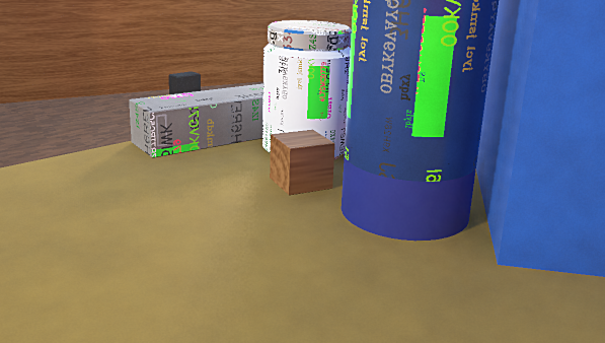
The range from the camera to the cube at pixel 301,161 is 44cm.
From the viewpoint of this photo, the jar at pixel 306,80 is 47cm away.
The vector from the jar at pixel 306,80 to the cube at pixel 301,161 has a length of 7cm.
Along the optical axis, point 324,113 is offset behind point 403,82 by 14cm.
